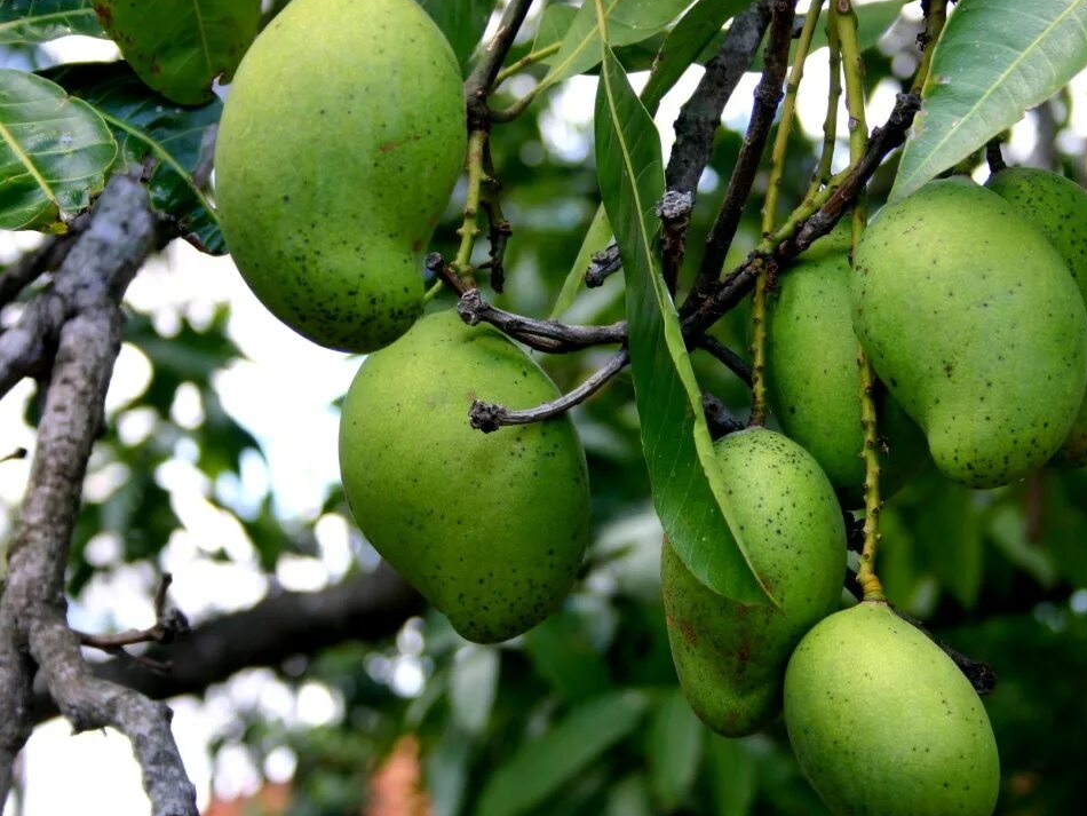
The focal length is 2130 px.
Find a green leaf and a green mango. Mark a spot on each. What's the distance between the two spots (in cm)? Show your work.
Green leaf: at (663, 350), depth ~ 59.1 cm
Green mango: at (340, 160), depth ~ 57.3 cm
Difference across the image ~ 10.0 cm
Depth difference = 59.1 - 57.3 = 1.8 cm
Straight-line distance = sqrt(difference across the image**2 + depth difference**2) = sqrt(10.0**2 + 1.8**2) = 10.2 cm
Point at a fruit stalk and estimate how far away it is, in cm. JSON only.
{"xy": [770, 210], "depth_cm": 64.6}
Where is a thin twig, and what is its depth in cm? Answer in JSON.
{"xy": [546, 410], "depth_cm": 61.5}
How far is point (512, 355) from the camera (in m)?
0.64
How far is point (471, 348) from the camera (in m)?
0.63
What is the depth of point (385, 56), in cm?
58.2
